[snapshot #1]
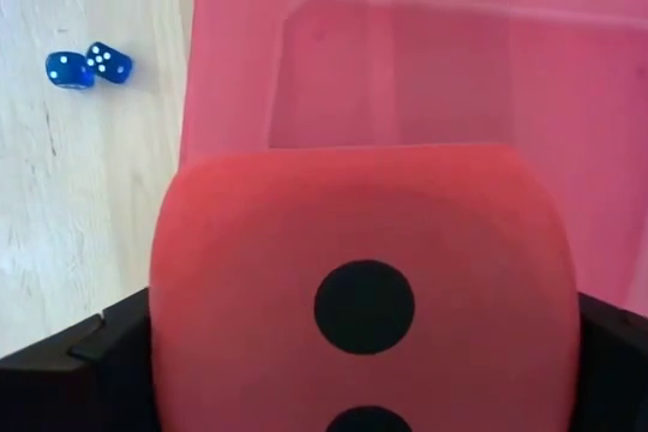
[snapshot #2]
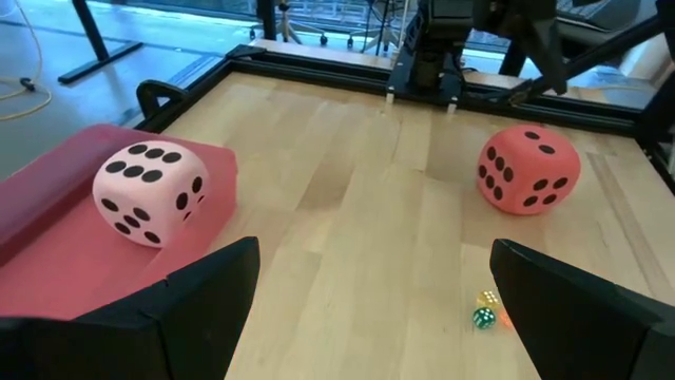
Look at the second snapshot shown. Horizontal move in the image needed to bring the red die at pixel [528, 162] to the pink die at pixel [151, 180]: left.
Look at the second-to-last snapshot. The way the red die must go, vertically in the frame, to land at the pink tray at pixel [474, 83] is up.
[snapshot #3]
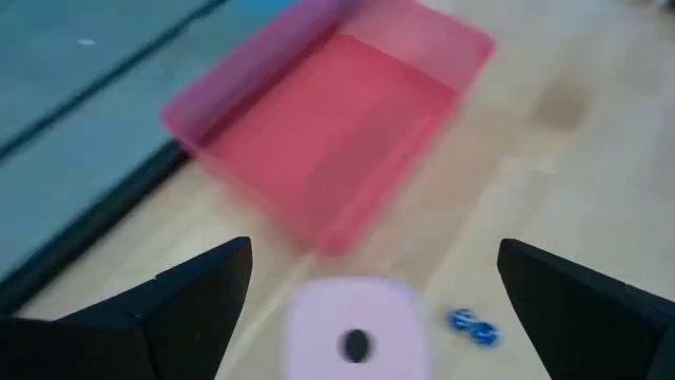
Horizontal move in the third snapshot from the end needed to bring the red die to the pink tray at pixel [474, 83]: right.
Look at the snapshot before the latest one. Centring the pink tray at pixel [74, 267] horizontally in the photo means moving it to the right.
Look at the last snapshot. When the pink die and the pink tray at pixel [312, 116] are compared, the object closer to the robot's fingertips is the pink die.
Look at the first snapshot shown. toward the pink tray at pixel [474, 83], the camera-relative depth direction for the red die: farther
